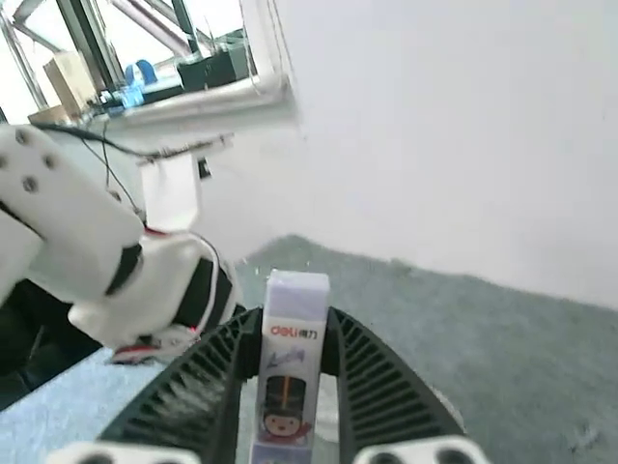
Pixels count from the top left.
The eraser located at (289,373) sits 4.7 inches from the camera.
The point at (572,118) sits 15.0 inches from the camera.
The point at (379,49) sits 19.2 inches from the camera.
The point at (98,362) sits 23.0 inches from the camera.
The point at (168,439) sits 3.0 inches from the camera.
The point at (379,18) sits 18.5 inches from the camera.
